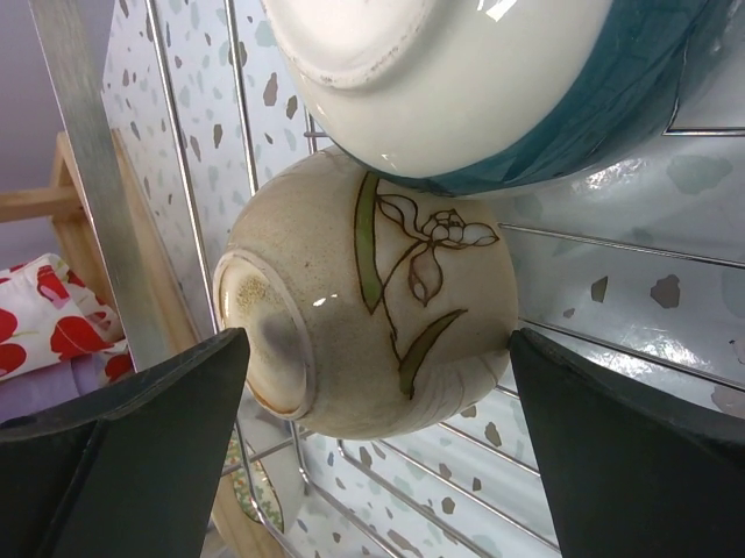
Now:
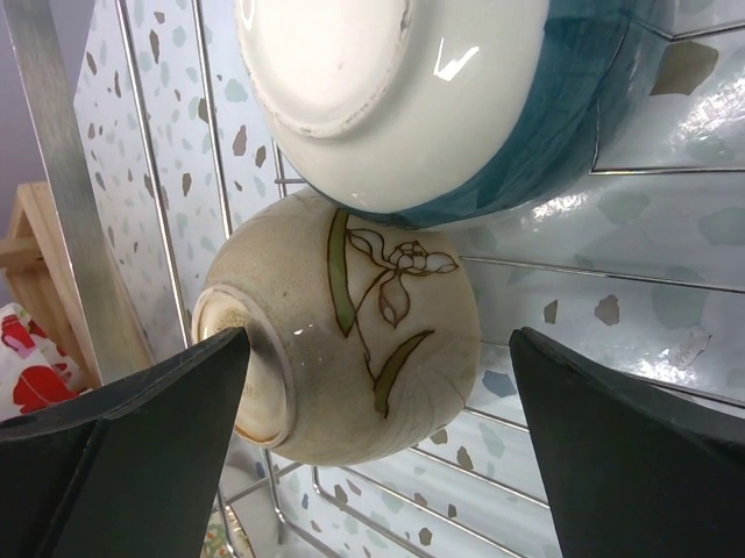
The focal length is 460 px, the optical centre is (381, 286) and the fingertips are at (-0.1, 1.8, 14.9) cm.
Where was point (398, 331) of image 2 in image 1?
[428, 310]
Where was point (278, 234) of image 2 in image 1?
[303, 196]
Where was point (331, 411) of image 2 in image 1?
[353, 389]
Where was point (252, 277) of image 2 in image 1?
[273, 243]
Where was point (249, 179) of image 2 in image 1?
[280, 131]
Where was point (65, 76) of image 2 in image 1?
[81, 14]
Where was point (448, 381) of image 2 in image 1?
[481, 360]
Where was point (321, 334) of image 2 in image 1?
[345, 309]
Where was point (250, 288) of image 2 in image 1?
[271, 256]
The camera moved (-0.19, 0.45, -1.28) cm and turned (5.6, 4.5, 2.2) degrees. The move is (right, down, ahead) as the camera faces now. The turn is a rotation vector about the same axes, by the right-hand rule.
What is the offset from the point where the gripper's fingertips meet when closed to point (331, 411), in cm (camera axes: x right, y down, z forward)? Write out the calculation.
Same point in image 1: (353, 389)
Lens distortion: small
Corrected for the turn = (353, 389) rotated by (-5.6, -4.5, -2.2) degrees = (320, 440)
Shift in y = 440 - 411 = 29 px
Pixels from centre = 440 - 286 = 154 px
Depth = (focal length * move down - pixels from centre * move ahead) / shift = (460 * 0.45 - 154 * (-1.28)) / 29 = (207 - (-197.12)) / 29 = 404.12 / 29 = 13.9 cm
Right of the camera = (x - centre x) * depth / focal length = (331 - 381) * 13.9 / 460 = -1.5 cm
Down from the camera = (y - centre y) * depth / focal length = (411 - 286) * 13.9 / 460 = 3.8 cm
From the fingertips = (right, down, depth) - fingertips = (-1.5, 3.8, 13.9) - (-0.1, 1.8, 14.9) = (-1.4, 2.0, -1.0) cm
Between the fingers? yes
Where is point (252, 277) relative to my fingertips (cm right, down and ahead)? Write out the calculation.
Same point in image 1: (273, 243)
Lens distortion: small
Corrected for the turn = (273, 243) rotated by (-5.6, -4.5, -2.2) degrees = (234, 293)
Shift in x = 234 - 252 = -18 px
Pixels from centre = 234 - 381 = -147 px
Depth = (focal length * move right - pixels from centre * move ahead) / shift = (460 * (-0.19) - (-147) * (-1.28)) / (-18) = (-87.4 - 188.16) / (-18) = -275.56 / (-18) = 15.3 cm
Right of the camera = (x - centre x) * depth / focal length = (252 - 381) * 15.3 / 460 = -4.3 cm
Down from the camera = (y - centre y) * depth / focal length = (277 - 286) * 15.3 / 460 = -0.3 cm
From the fingertips = (right, down, depth) - fingertips = (-4.3, -0.3, 15.3) - (-0.1, 1.8, 14.9) = (-4.2, -2.1, 0.4) cm
Between the fingers? no
